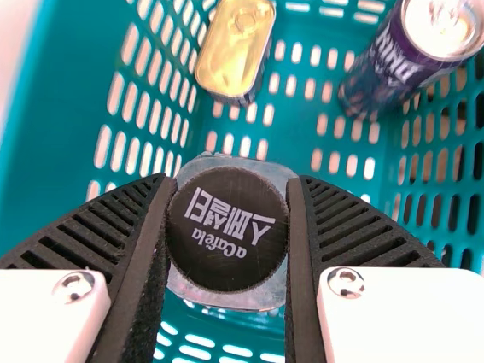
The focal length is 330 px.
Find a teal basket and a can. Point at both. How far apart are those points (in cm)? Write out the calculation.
Teal basket: at (110, 108), depth ≈ 20.2 cm
Can: at (440, 21), depth ≈ 19.6 cm
Offset in the image plane ≈ 20.4 cm
Depth offset = 20.2 - 19.6 = 0.6 cm
Total distance = sqrt(offset in the image plane^2 + depth offset^2) = sqrt(20.4^2 + 0.6^2) = 20.4 cm
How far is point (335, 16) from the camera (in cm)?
33.2
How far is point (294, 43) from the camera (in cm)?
35.6
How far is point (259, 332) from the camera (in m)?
0.311
